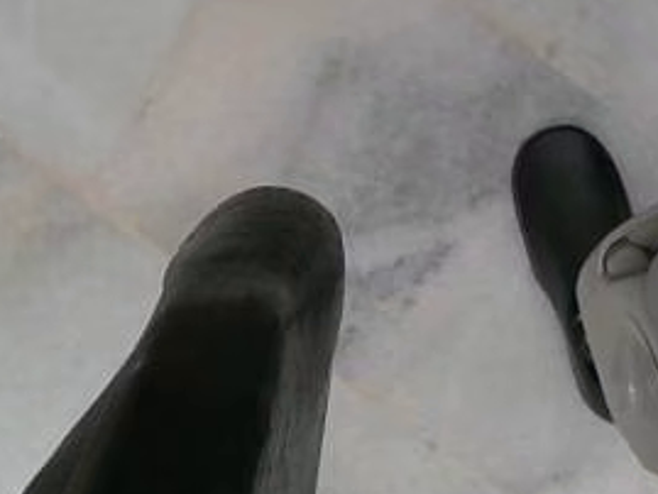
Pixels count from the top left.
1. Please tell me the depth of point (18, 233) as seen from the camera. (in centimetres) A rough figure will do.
67 cm
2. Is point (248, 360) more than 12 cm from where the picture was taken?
no
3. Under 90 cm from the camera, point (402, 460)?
yes
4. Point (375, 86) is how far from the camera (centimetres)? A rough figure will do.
62 cm
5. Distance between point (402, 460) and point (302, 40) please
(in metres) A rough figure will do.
0.28 m
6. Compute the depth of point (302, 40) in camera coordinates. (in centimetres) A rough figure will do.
62 cm
